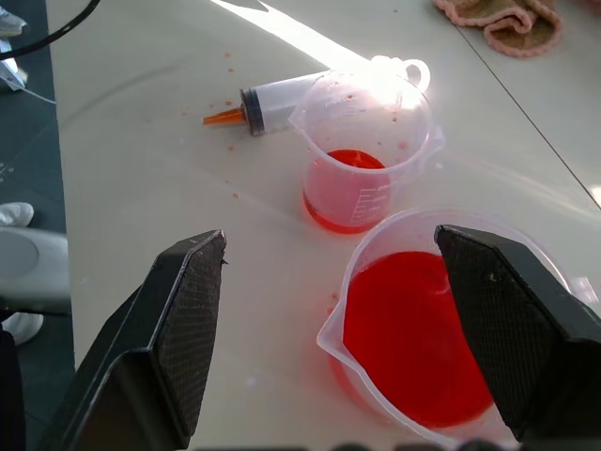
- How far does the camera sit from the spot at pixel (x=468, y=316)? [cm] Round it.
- From where the picture was taken, the spot at pixel (x=468, y=316) is about 9 centimeters away.
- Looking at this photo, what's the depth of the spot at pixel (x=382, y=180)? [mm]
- Measured from the camera, the spot at pixel (x=382, y=180) is 202 millimeters away.
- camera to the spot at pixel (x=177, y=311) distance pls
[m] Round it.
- Along the camera's viewing axis, the spot at pixel (x=177, y=311) is 0.07 meters out.
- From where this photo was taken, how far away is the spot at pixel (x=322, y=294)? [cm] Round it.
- The distance from the camera to the spot at pixel (x=322, y=294) is 25 centimeters.
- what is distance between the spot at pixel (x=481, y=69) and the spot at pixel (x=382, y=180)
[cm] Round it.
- The Euclidean distance from the spot at pixel (x=481, y=69) to the spot at pixel (x=382, y=180) measures 23 centimeters.
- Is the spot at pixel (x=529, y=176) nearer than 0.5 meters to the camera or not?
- Yes.
